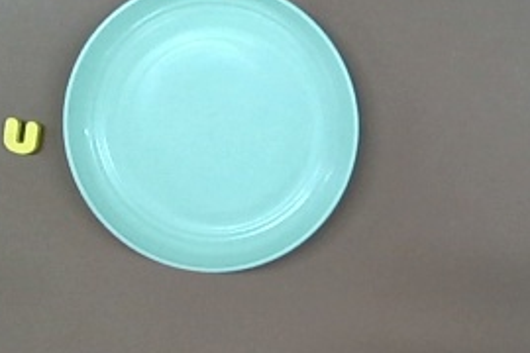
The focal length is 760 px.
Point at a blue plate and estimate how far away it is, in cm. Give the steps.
Pixel: (212, 110)
Opposite edges: (63, 125), (358, 125)
Size in pixels = 358 - 63 = 295 px
Physical size: about 19.9 cm
Depth = focal length * physical size / size in pixels = 760 * 19.9 / 295 = 51.3 cm
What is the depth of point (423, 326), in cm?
55.8
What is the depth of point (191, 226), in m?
0.54
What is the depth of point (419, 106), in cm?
53.1
